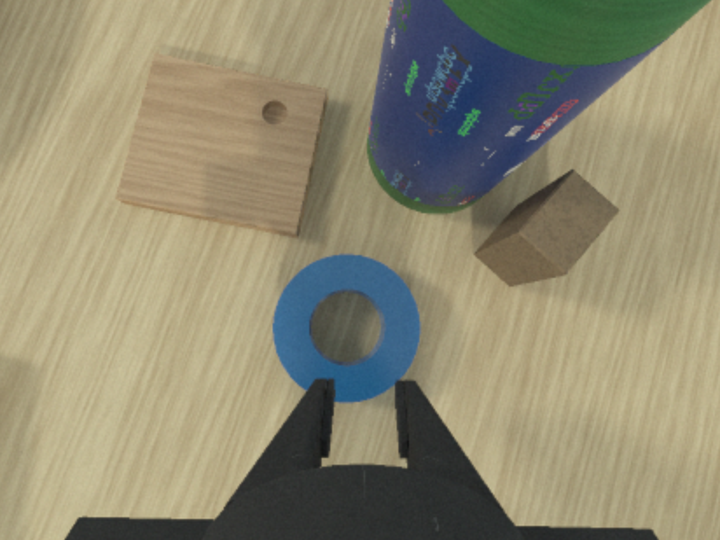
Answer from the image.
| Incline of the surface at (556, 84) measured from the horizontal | 90° |
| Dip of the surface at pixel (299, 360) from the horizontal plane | 0° |
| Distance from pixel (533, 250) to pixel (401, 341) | 64 mm |
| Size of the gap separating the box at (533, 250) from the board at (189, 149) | 83 mm |
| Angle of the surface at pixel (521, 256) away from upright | 0° |
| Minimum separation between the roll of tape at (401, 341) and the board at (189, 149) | 16 mm |
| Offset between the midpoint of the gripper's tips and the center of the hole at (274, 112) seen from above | 123 mm |
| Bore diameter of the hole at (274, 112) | 12 mm |
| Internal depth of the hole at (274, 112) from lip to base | 5 mm |
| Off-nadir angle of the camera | 7° |
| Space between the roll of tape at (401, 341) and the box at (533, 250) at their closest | 38 mm |
